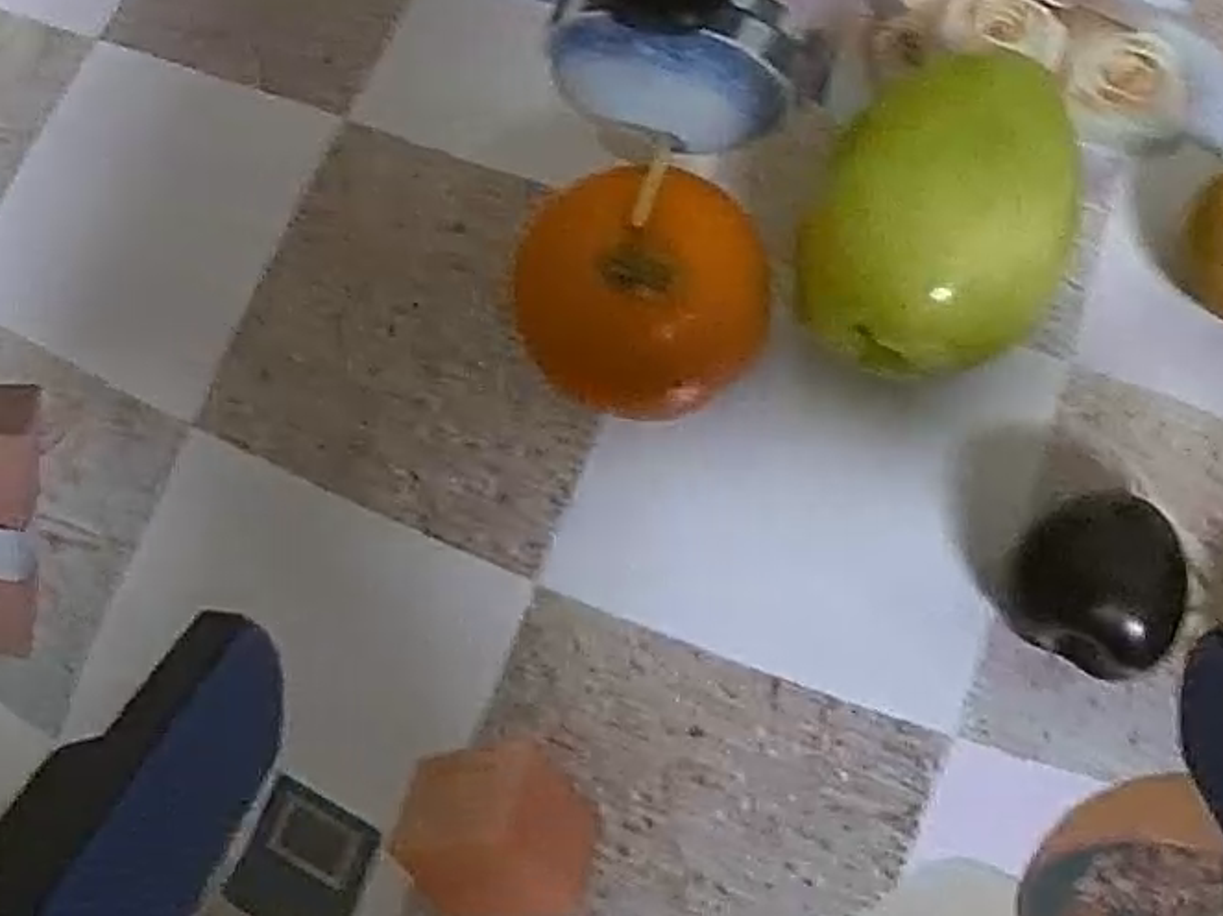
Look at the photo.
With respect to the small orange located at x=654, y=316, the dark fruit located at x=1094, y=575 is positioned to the right in the frame.
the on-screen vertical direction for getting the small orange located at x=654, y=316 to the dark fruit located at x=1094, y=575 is down
